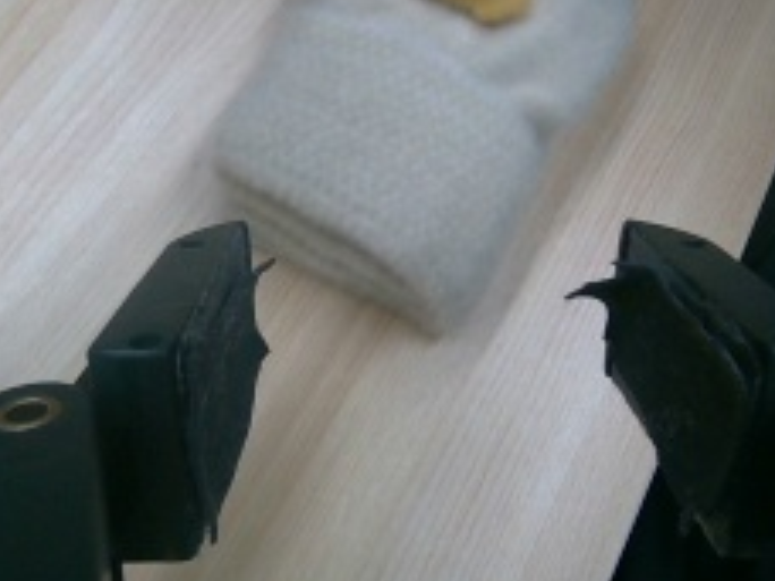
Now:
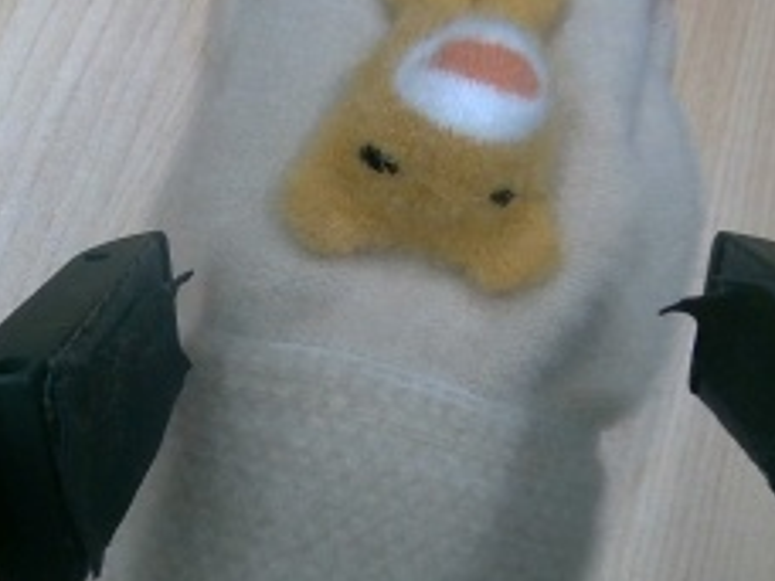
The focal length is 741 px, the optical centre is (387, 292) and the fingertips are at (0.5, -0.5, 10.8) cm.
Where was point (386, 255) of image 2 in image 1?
out of view
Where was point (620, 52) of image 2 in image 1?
out of view
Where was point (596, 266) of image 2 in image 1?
[551, 24]
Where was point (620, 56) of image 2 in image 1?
out of view
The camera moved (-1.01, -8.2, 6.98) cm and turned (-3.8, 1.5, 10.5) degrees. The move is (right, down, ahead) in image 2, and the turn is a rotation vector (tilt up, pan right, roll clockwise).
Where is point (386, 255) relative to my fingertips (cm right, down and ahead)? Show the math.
In image 1: out of view, so can't triangulate
Depth by eye ≈ 10.7 cm
Right of the camera = (x − centre x) × depth ÷ focal length = (386 − 387) × 10.7 ÷ 741 = 0.0 cm
Down from the camera = (y − centre y) × depth ÷ focal length = (255 − 292) × 10.7 ÷ 741 = -0.5 cm
From the fingertips = (right, down, depth) − fingertips = (0.0, -0.5, 10.7) − (0.5, -0.5, 10.8) = (-0.5, 0.0, -0.1) cm
If I closed now, would that point be between the fingertips? yes
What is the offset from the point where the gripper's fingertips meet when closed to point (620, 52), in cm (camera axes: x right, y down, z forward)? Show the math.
In image 1: out of view, so can't triangulate
Depth by eye ≈ 13.2 cm
Right of the camera = (x − centre x) × depth ÷ focal length = (620 − 387) × 13.2 ÷ 741 = 4.2 cm
Down from the camera = (y − centre y) × depth ÷ focal length = (52 − 292) × 13.2 ÷ 741 = -4.3 cm
From the fingertips = (right, down, depth) − fingertips = (4.2, -4.3, 13.2) − (0.5, -0.5, 10.8) = (3.7, -3.8, 2.4) cm
If I closed now, would that point be between the fingertips? no
